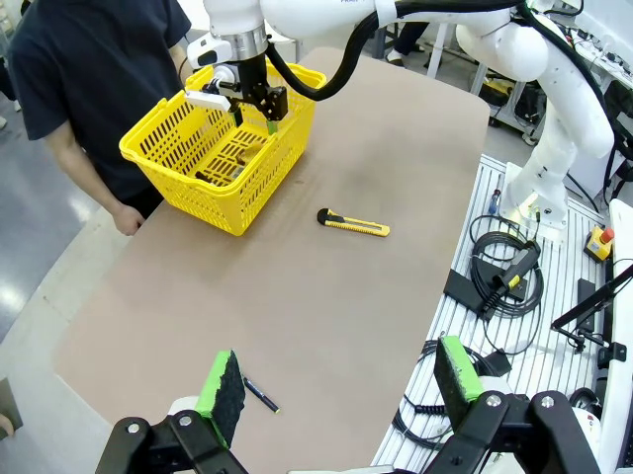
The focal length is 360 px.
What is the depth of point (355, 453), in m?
0.487
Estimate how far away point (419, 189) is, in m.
0.762
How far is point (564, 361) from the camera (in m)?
0.691
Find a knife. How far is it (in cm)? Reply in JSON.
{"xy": [353, 224], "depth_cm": 69.4}
